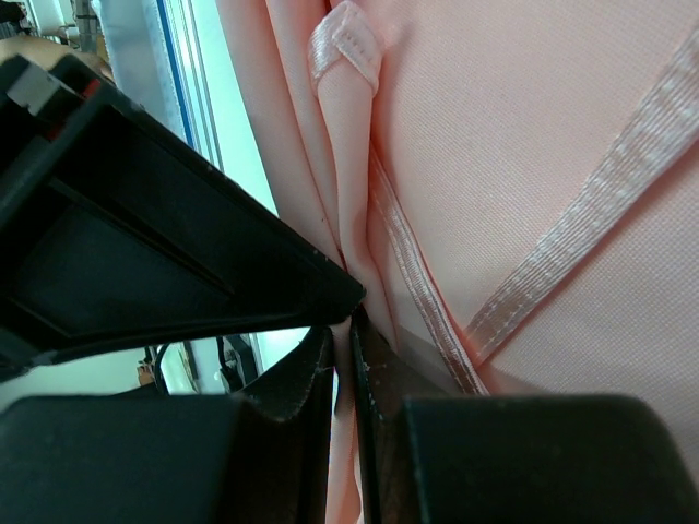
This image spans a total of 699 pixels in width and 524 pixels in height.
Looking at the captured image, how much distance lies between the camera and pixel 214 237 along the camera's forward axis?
0.111 metres

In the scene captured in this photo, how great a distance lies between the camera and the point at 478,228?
0.314ft

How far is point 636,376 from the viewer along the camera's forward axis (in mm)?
72

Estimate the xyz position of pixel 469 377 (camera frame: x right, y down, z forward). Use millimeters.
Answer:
(30, 28, 106)

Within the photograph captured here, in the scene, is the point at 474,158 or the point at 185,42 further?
the point at 185,42

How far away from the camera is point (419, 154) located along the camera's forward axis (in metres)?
0.107

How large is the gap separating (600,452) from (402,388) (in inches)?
2.34

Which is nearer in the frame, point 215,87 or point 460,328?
point 460,328

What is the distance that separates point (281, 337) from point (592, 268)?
201 millimetres

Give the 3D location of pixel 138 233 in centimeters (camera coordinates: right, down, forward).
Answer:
(-5.2, -0.8, 10.6)

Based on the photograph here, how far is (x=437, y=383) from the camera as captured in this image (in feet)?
0.379

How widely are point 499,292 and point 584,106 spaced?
0.040m

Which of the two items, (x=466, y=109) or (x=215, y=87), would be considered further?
(x=215, y=87)

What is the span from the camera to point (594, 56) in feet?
0.220

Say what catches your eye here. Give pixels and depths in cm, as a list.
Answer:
- napkin [524, 131]: 8.1 cm

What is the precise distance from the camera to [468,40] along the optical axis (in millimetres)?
87

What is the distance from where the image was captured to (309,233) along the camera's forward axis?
138 millimetres

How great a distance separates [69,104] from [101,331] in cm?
5.6
